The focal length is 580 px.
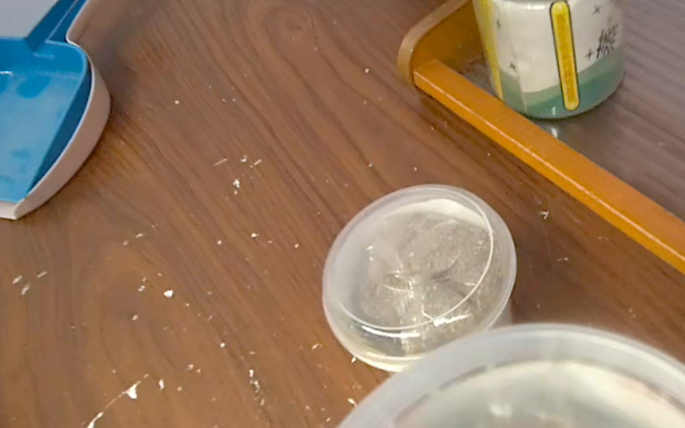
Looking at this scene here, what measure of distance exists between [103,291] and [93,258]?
2.8cm

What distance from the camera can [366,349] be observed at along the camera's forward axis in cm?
22.8

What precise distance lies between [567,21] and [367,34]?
8.13 inches

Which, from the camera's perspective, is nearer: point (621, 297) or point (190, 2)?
point (621, 297)

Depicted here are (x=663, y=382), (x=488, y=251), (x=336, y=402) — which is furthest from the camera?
(x=336, y=402)

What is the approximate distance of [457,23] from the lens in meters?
0.379

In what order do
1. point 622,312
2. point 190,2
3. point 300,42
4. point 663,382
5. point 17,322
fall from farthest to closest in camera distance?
point 190,2, point 300,42, point 17,322, point 622,312, point 663,382

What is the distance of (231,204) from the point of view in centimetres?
40.3

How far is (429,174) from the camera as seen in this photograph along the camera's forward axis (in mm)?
360

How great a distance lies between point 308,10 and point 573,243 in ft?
1.005

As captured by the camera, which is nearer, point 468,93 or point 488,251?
point 488,251

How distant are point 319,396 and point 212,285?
0.102 metres

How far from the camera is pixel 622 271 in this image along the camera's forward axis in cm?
27.4

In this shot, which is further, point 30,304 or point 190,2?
point 190,2

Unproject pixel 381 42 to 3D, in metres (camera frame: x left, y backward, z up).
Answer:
(-0.034, -0.452, 0.118)

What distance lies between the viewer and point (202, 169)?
43.3 centimetres

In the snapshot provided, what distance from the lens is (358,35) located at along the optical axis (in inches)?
18.32

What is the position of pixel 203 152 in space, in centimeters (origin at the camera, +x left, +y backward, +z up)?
(8.6, -44.3, 3.7)

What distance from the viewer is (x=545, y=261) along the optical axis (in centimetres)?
29.4

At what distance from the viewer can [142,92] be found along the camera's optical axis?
511mm

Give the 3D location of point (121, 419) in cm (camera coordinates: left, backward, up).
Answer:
(10.6, -33.5, -10.0)

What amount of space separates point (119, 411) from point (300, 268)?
0.112m

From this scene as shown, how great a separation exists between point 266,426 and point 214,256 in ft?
0.375
